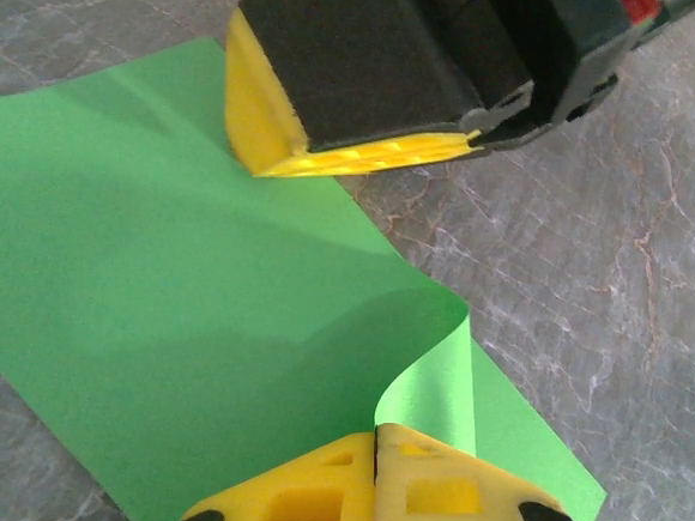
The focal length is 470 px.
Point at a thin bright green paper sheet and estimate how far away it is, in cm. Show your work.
Location: (211, 321)
Endpoints: (100, 482), (382, 237)
Size in the image = sqrt((382 - 100)**2 + (482 - 237)**2) = 374 px
Physical size ~ 9.6 cm
Distance from the camera = focal length * physical size / size in the image = 470 * 9.6 / 374 = 12.1 cm
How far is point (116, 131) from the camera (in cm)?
12.6
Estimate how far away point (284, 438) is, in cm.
11.5
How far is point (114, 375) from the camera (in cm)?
10.5
